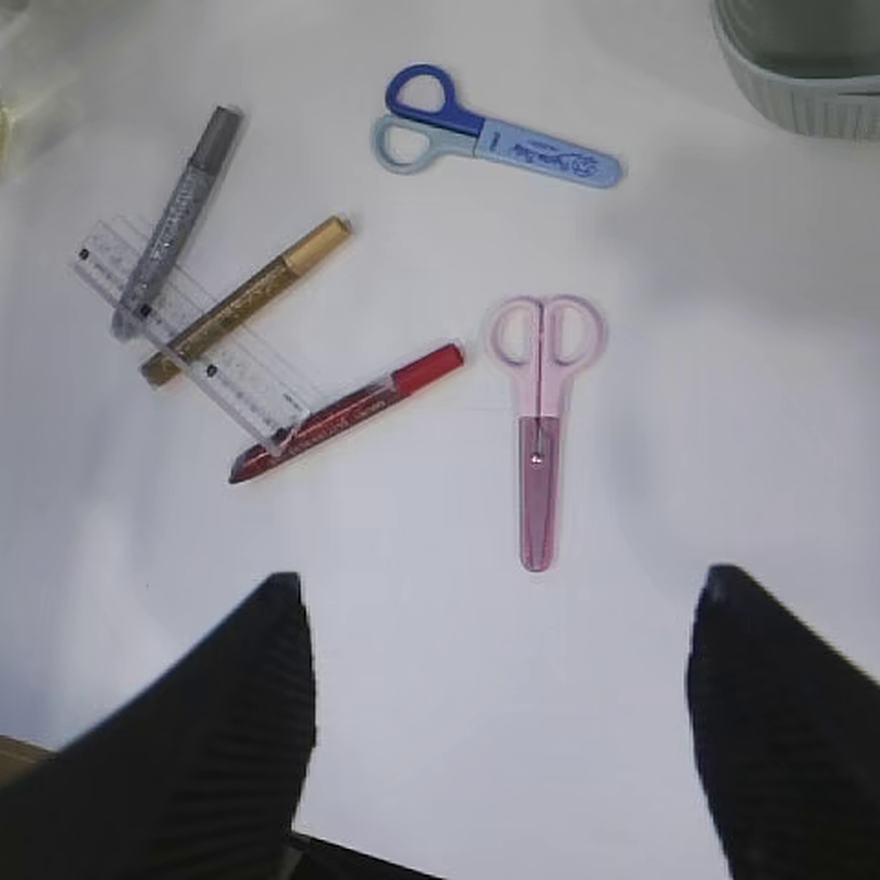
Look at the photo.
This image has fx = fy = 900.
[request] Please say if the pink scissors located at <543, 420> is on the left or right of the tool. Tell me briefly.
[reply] Hmm, right.
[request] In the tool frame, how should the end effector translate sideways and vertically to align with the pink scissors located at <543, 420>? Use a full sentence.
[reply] The gripper should go 26 mm to the right and 100 mm down.
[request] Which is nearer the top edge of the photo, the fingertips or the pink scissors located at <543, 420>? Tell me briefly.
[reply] The pink scissors located at <543, 420> is nearer the top of the photo than the fingertips.
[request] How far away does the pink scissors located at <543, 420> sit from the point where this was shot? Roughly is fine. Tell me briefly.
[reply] Roughly 404 mm from the viewpoint.
